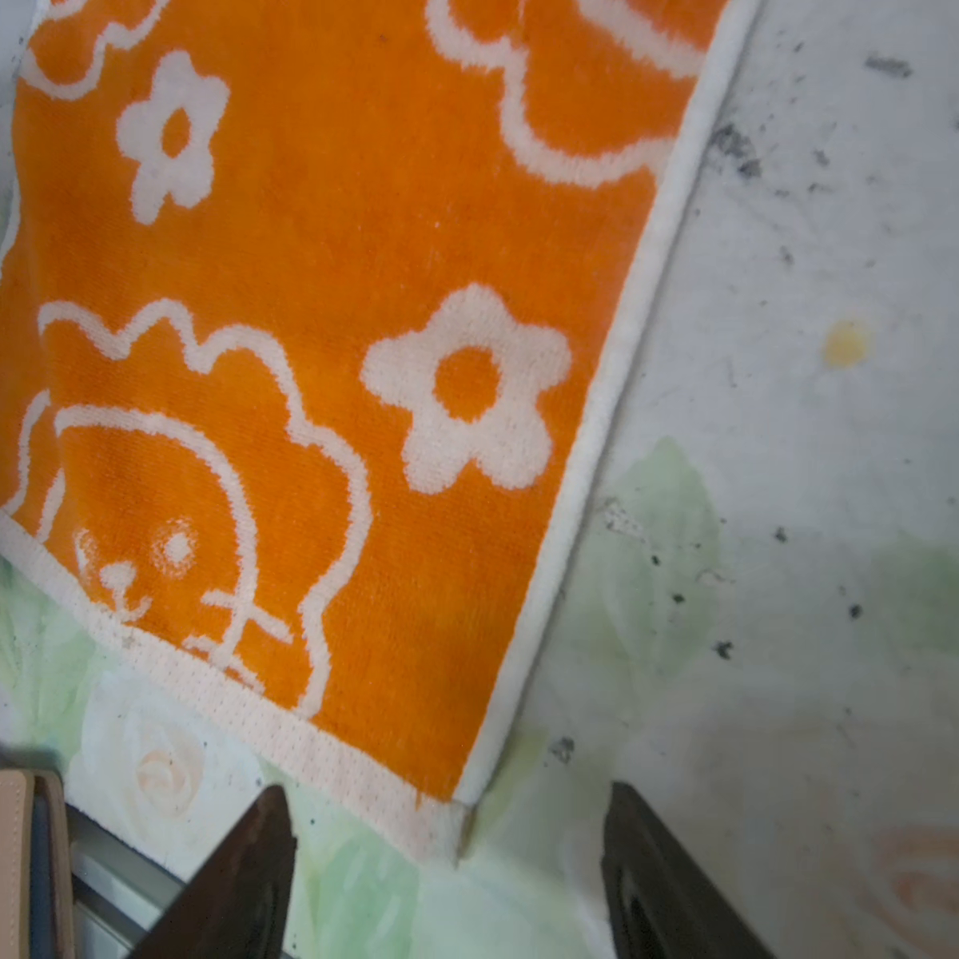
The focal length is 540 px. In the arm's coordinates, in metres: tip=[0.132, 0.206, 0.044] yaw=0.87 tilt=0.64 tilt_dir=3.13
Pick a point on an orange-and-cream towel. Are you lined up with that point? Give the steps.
Orange-and-cream towel: at (347, 217)
Spot straight below the gripper: (506, 736)
Gap right in the image ~ -0.045 m
Gap up in the image ~ 0.125 m
Image right, in the arm's axes = (cos(yaw), sin(yaw)) = (cos(0.87), sin(0.87)) = (0.645, 0.764)
Image up, in the arm's axes = (-sin(yaw), cos(yaw)) = (-0.764, 0.645)
Move = gap right * image right + gap up * image up = -0.045 * (0.645, 0.764) + 0.125 * (-0.764, 0.645) = (-0.125, 0.046) m
New position = tip + move = (0.132, 0.206) + (-0.125, 0.046) = (0.007, 0.252) m
Distance to move = sqrt((-0.125)**2 + 0.046**2) = 0.133 m
Lined up (within 0.02 m)? 0.133 >= 0.02, so no
